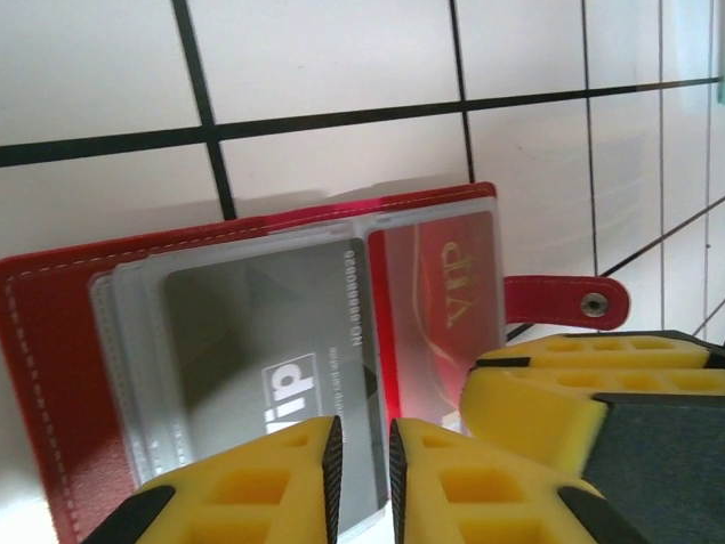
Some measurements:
> How distant is the red VIP card at (453,294) from the grey VIP card at (260,330) in millimetres?
73 millimetres
> How far away from the viewer does the grey VIP card at (260,330) sit in millimetres?
110 millimetres
> What is the direct line distance between the spot at pixel (588,185) and the spot at pixel (338,167) in millimetres?
162 millimetres
> Which is the more faraway one, the red VIP card at (453,294) or the spot at pixel (370,266)?
the red VIP card at (453,294)
